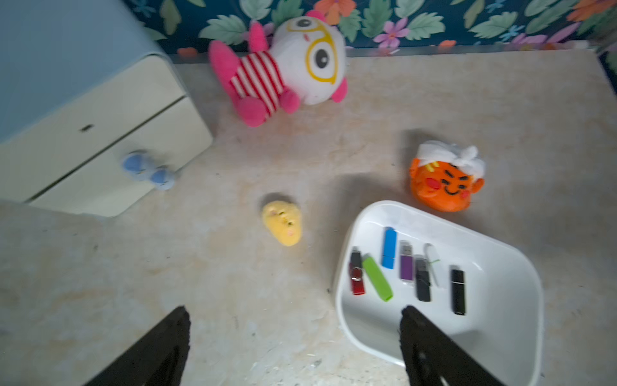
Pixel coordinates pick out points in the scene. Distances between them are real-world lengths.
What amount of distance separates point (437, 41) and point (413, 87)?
0.118m

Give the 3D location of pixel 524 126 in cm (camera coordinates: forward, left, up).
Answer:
(40.1, -41.2, 11.6)

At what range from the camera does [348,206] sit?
1.090ft

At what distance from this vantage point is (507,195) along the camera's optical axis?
363 millimetres

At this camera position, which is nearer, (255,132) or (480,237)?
(480,237)

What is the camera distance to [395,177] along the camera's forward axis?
0.351 m

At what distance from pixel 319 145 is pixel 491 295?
31.4cm

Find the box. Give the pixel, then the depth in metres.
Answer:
(494,301), 0.289 metres

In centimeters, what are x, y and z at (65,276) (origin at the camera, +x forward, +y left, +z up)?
(27.6, 30.5, -10.0)

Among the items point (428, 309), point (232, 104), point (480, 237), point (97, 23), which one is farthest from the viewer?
point (232, 104)

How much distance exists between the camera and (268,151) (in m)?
0.339

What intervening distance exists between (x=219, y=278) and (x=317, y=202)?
16.9 cm

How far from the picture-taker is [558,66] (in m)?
0.447

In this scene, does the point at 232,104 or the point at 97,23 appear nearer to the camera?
the point at 97,23

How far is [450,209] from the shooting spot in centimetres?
30.1

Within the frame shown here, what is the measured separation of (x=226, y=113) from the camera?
0.348 metres

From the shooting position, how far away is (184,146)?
295mm

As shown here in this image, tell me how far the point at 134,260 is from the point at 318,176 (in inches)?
10.88
